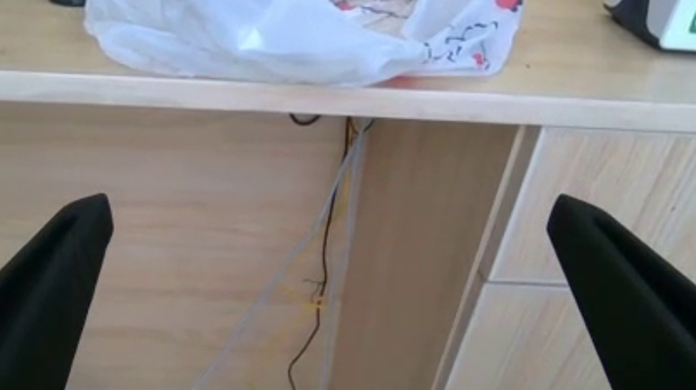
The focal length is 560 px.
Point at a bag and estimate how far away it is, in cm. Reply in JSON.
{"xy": [208, 9], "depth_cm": 23.8}
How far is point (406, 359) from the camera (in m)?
0.593
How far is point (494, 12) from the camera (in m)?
0.363
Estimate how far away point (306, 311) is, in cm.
106.5
